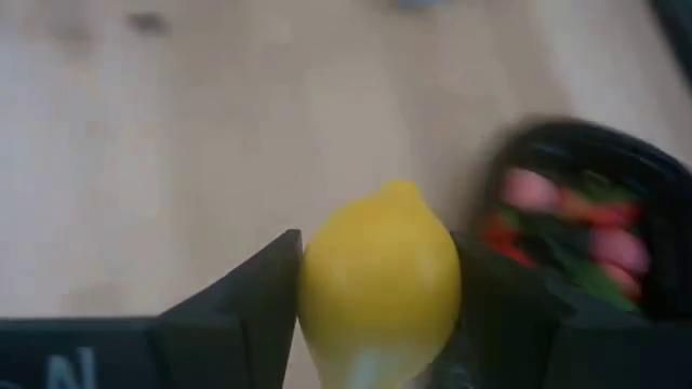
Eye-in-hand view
In this picture, how far from the camera is pixel (320, 91)?
approx. 11in
In this picture, how far from the camera is the tray at (589, 146)?
approx. 9in
In this picture, how far from the camera is pixel (442, 241)?
approx. 4in
In this picture, how far from the camera is the yellow lemon at (378, 282)?
approx. 3in
In this picture, how far from the camera is pixel (233, 122)?
approx. 11in
In this picture, how far from the camera is pixel (278, 372)?
approx. 3in
